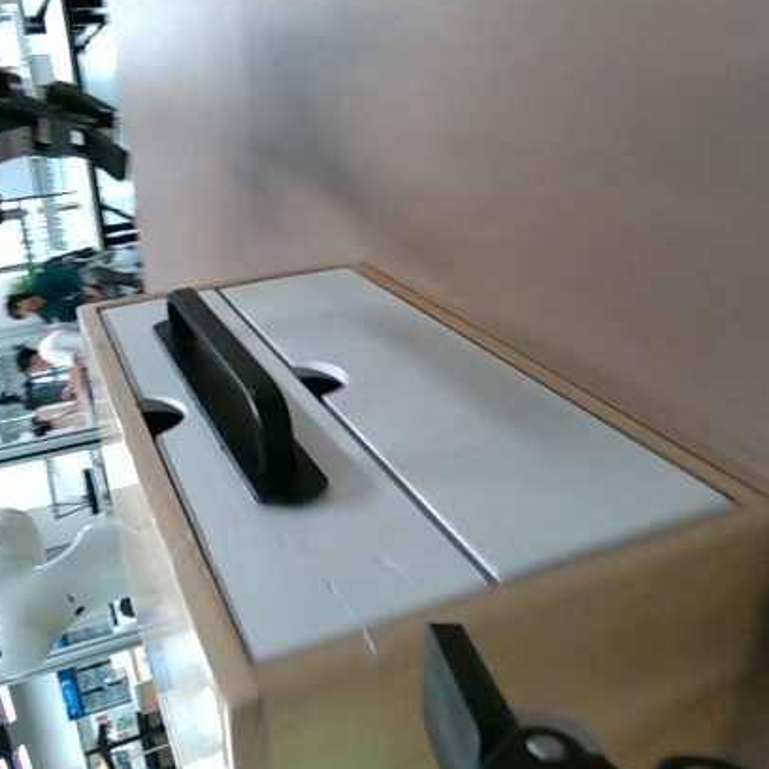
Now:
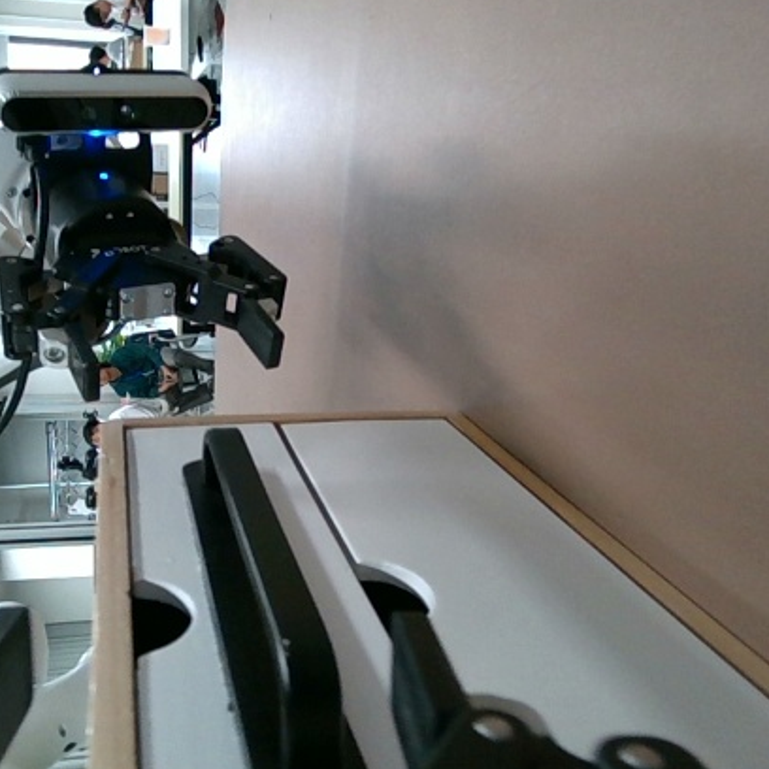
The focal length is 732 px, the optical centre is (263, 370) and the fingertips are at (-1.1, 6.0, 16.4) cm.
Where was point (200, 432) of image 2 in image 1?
[160, 300]
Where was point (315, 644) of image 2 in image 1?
[272, 391]
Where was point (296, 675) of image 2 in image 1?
[262, 410]
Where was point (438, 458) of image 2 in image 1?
[344, 294]
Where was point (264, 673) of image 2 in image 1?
[241, 425]
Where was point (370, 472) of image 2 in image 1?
[294, 309]
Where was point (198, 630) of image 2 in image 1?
[191, 417]
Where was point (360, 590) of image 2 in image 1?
[297, 381]
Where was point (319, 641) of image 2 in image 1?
[272, 388]
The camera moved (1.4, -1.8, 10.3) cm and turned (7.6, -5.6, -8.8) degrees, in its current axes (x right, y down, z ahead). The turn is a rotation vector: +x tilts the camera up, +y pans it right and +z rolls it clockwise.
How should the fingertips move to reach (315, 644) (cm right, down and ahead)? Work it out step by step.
Match in image 1: (272, 391)
Lens distortion: small
Corrected for the turn = (272, 391) rotated by (-7.6, 5.6, 8.8) degrees = (333, 496)
Disparity in y = 496 - 644 = -148 px
Pixels from centre = 496 - 370 = 126 px
Depth = (focal length × move down - pixels from centre × move ahead) / disparity = (732 × (-1.8) - 126 × 10.3) / (-148) = (-1317.6 - 1297.8) / (-148) = -2615.4 / (-148) = 17.7 cm
Right of the camera = (x - centre x) × depth / focal length = (315 - 263) × 17.7 / 732 = 1.3 cm
Down from the camera = (y - centre y) × depth / focal length = (644 - 370) × 17.7 / 732 = 6.6 cm
From the fingertips = (right, down, depth) - fingertips = (1.3, 6.6, 17.7) - (-1.1, 6.0, 16.4) = (2.4, 0.6, 1.3) cm
Would closing now pinch that exact spot? maybe
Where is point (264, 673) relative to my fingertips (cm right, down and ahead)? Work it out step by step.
Match in image 1: (241, 425)
Lens distortion: small
Corrected for the turn = (241, 425) rotated by (-7.6, 5.6, 8.8) degrees = (297, 525)
Disparity in y = 525 - 673 = -148 px
Pixels from centre = 525 - 370 = 155 px
Depth = (focal length × move down - pixels from centre × move ahead) / disparity = (732 × (-1.8) - 155 × 10.3) / (-148) = (-1317.6 - 1596.5) / (-148) = -2914.1 / (-148) = 19.7 cm
Right of the camera = (x - centre x) × depth / focal length = (264 - 263) × 19.7 / 732 = 0.0 cm
Down from the camera = (y - centre y) × depth / focal length = (673 - 370) × 19.7 / 732 = 8.2 cm
From the fingertips = (right, down, depth) - fingertips = (0.0, 8.2, 19.7) - (-1.1, 6.0, 16.4) = (1.1, 2.2, 3.3) cm
Would closing now pinch that exact spot? no
